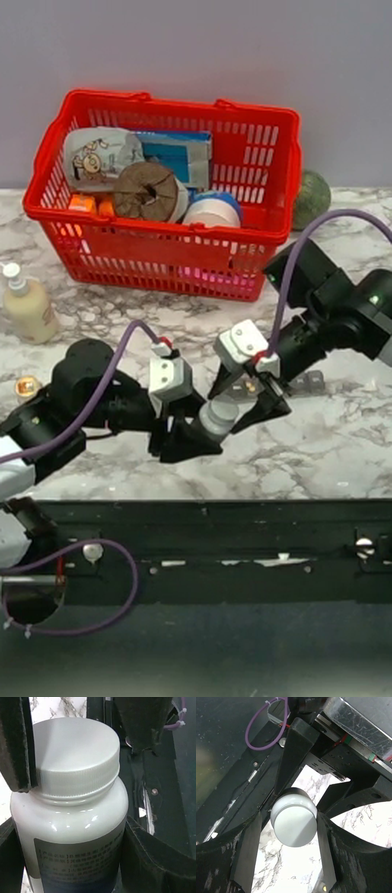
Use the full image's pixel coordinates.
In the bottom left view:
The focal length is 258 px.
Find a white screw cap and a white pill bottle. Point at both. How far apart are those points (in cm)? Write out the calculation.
White screw cap: at (76, 754), depth ≈ 8.6 cm
White pill bottle: at (69, 843), depth ≈ 9.2 cm
Gap across the image ≈ 3.1 cm
Depth gap = 9.2 − 8.6 = 0.6 cm
Distance = √(gap across the image² + depth gap²) = √(3.1² + 0.6²) = 3.2 cm
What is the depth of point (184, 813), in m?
0.399
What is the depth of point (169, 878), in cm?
5.8
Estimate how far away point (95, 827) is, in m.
0.092
